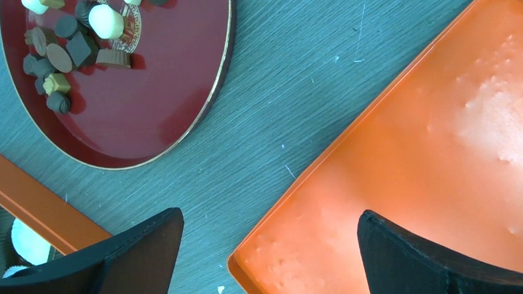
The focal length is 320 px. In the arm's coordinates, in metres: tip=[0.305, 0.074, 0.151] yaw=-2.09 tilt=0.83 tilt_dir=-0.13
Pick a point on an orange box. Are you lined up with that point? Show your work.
Orange box: pixel (458, 158)
Spot straight below the gripper: (330, 180)
Gap right in the image ≈ 0.098 m
Gap up in the image ≈ 0.022 m
Image right, in the arm's axes = (cos(yaw), sin(yaw)) = (cos(-2.09), sin(-2.09)) = (-0.496, -0.868)
Image up, in the arm's axes = (-sin(yaw), cos(yaw)) = (0.868, -0.496)
Move = gap right * image right + gap up * image up = 0.098 * (-0.496, -0.868) + 0.022 * (0.868, -0.496) = (-0.030, -0.096) m
Target = tip + move = (0.305, 0.074) + (-0.030, -0.096) = (0.275, -0.022) m
Length of the move = sqrt((-0.030)^2 + (-0.096)^2) = 0.101 m
Lined up (within 0.02 m)? 0.101 >= 0.02, so no
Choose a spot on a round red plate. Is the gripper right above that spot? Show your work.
Round red plate: pixel (141, 105)
Spot straight below the gripper: (330, 180)
Gap right in the image ≈ -0.201 m
Gap up in the image ≈ 0.073 m
Image right, in the arm's axes = (cos(yaw), sin(yaw)) = (cos(-2.09), sin(-2.09)) = (-0.496, -0.868)
Image up, in the arm's axes = (-sin(yaw), cos(yaw)) = (0.868, -0.496)
Move = gap right * image right + gap up * image up = -0.201 * (-0.496, -0.868) + 0.073 * (0.868, -0.496) = (0.163, 0.138) m
Target = tip + move = (0.305, 0.074) + (0.163, 0.138) = (0.468, 0.212) m
Length of the move = sqrt(0.163^2 + 0.138^2) = 0.214 m
Lined up (within 0.02 m)? 0.214 >= 0.02, so no
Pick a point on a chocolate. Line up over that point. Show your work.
Chocolate: pixel (113, 58)
Spot straight below the gripper: (330, 180)
Gap right in the image ≈ -0.210 m
Gap up in the image ≈ 0.116 m
Image right, in the arm's axes = (cos(yaw), sin(yaw)) = (cos(-2.09), sin(-2.09)) = (-0.496, -0.868)
Image up, in the arm's axes = (-sin(yaw), cos(yaw)) = (0.868, -0.496)
Move = gap right * image right + gap up * image up = -0.210 * (-0.496, -0.868) + 0.116 * (0.868, -0.496) = (0.205, 0.125) m
Target = tip + move = (0.305, 0.074) + (0.205, 0.125) = (0.510, 0.199) m
Length of the move = sqrt(0.205^2 + 0.125^2) = 0.240 m
Lined up to begin with (within 0.02 m)? 0.240 >= 0.02, so no
